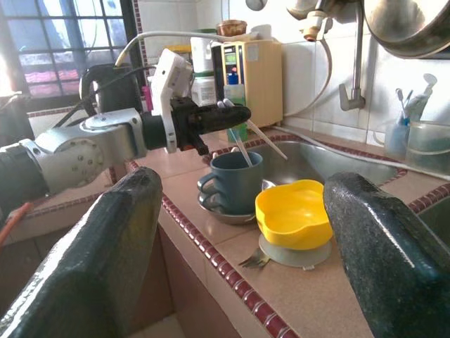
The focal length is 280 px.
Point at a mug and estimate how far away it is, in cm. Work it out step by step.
Pixel: (236, 186)
Endpoints: (197, 183), (261, 183)
Size in the image = 261 - 197 = 64 px
Actual size ~ 9.9 cm
Depth = focal length * actual size / size in the image = 280 * 9.9 / 64 = 43.3 cm
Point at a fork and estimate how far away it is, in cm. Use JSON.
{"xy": [258, 260], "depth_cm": 36.7}
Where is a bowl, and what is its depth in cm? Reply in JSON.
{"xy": [291, 214], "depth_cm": 41.3}
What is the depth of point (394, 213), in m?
0.068
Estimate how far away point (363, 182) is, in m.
0.087
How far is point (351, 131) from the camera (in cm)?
80.5
